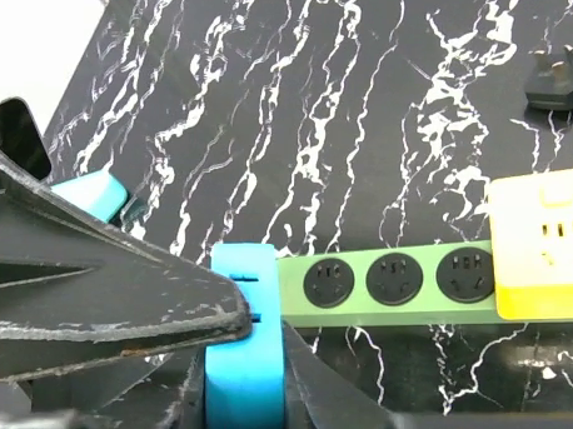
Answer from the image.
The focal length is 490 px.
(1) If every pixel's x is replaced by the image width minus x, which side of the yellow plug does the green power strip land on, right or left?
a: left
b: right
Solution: b: right
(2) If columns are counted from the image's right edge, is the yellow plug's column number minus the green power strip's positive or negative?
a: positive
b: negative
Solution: b: negative
